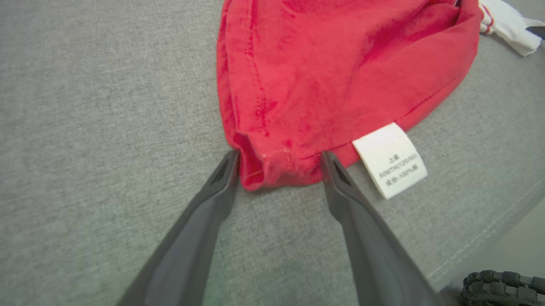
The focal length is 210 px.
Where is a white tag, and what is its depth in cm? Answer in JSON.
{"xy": [385, 148], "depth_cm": 9.9}
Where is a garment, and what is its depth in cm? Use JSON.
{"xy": [337, 67], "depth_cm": 11.2}
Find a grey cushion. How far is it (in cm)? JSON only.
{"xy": [114, 147], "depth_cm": 9.2}
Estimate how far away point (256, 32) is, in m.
0.13
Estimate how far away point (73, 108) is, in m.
0.10
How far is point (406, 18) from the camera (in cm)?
14.0
